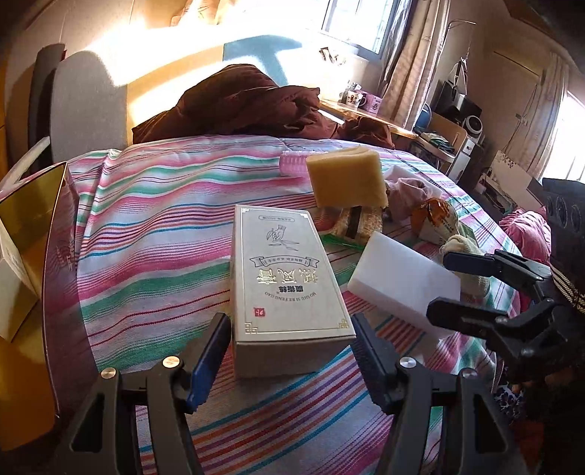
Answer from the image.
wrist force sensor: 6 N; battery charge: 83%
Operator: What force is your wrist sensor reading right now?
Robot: My wrist force sensor is reading 6 N.
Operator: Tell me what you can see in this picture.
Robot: A pale box with printed writing sits near black gripper fingers on a colourful striped cloth, with other small items, a dark brown bundled cloth and another black robotic gripper around it.
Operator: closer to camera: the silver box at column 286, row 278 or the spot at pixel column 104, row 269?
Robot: silver box at column 286, row 278
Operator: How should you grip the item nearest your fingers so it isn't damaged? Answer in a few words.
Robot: Gently, by its sides
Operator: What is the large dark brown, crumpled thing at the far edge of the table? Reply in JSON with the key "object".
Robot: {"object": "bunched-up cloth"}
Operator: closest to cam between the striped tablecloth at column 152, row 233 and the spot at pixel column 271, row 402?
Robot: spot at pixel column 271, row 402
